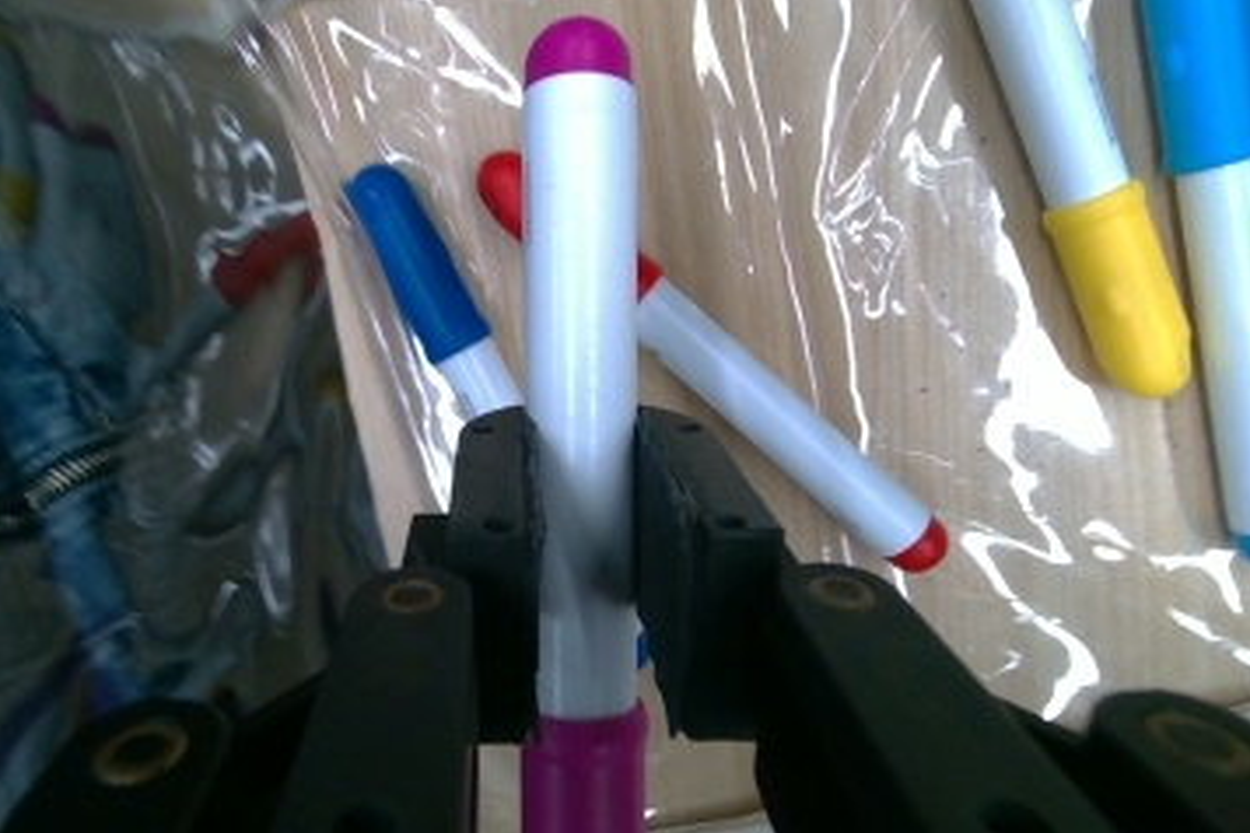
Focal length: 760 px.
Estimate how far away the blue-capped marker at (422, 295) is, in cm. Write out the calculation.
Real size ≈ 1.5 cm
Edge pixels: (401, 307), (460, 276)
Size in pixels = √((460 − 401)² + (307 − 276)²) = 67 px
Distance = focal length × real size ÷ size in pixels = 760 × 1.5 ÷ 67 = 17.0 cm
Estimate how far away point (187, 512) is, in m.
0.233
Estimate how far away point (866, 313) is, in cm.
17.6
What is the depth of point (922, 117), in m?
0.167
